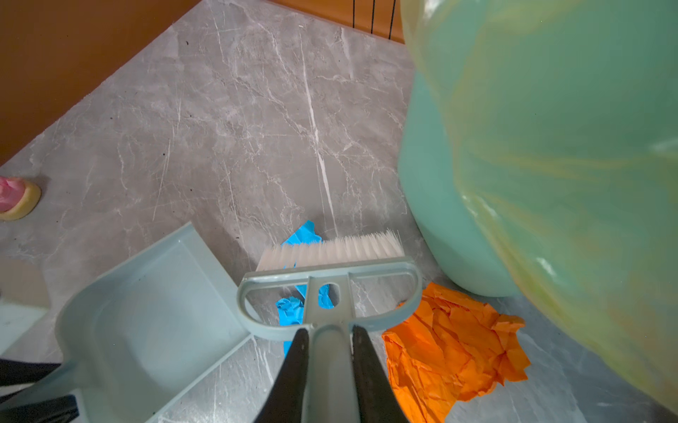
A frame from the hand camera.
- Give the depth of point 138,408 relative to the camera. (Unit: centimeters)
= 18.0
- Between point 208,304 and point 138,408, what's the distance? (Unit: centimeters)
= 7.8
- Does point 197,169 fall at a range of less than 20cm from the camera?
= No
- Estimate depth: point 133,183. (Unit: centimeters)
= 32.1
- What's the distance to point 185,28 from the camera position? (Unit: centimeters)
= 45.3
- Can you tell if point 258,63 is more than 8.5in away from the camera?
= Yes
